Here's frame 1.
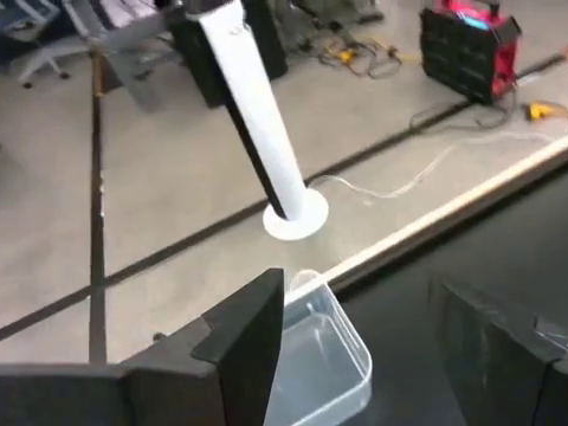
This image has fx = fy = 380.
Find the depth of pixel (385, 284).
0.47 meters
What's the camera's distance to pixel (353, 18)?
2.98 meters
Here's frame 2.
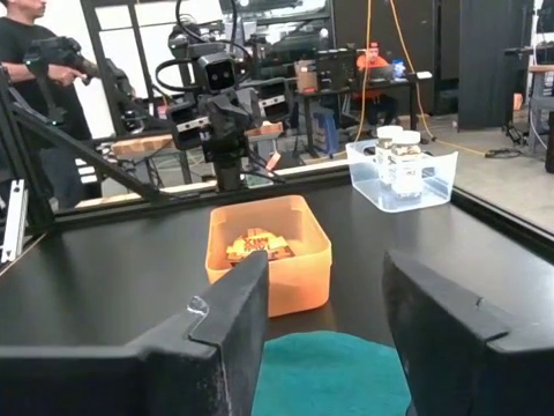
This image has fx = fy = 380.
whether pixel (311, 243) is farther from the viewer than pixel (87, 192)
Nope
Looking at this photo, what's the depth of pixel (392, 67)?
4.24 meters
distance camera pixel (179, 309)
0.42 meters
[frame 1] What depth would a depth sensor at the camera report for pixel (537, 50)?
2.07 meters
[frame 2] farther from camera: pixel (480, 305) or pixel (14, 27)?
Pixel (14, 27)
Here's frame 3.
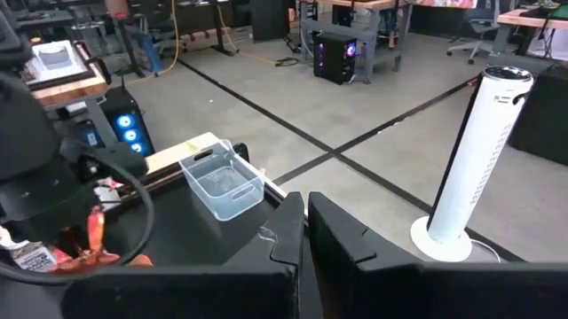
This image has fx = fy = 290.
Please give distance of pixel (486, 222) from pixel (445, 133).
1.00 meters
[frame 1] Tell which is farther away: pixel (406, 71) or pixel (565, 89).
Pixel (406, 71)
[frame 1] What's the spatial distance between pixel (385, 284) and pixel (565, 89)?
1.99 meters
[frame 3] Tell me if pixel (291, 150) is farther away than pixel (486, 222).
Yep
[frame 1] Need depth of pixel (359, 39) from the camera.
2.75 meters
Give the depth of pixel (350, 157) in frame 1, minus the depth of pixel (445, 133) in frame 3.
-0.51 meters
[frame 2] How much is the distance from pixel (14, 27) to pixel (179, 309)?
2.00 meters
